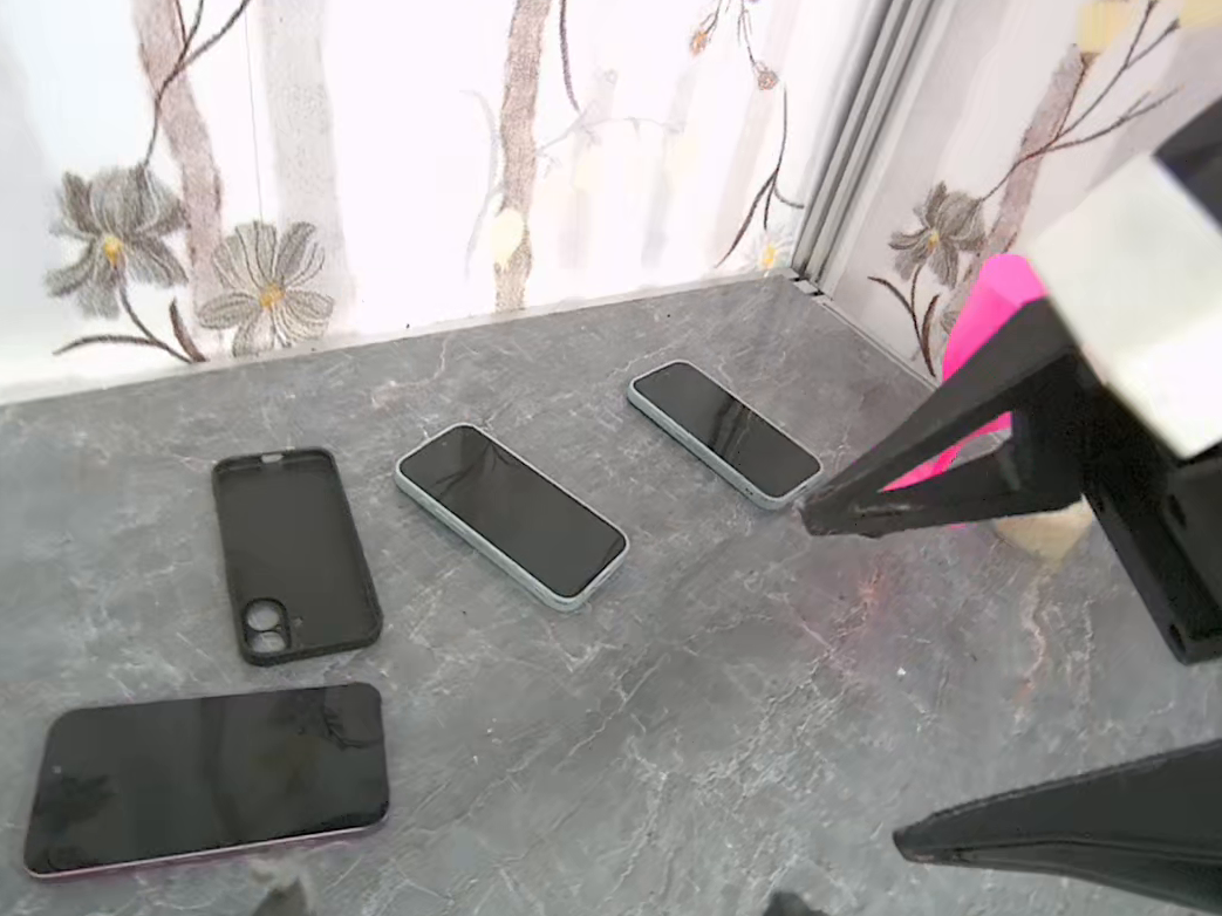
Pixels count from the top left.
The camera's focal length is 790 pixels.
[request] Does the pink-rimmed phone come after or before the image centre in a left-to-right scan?
[reply] before
[request] Would tapping the empty case near 292,555 from the left move it closer to the middle of the image?
[reply] yes
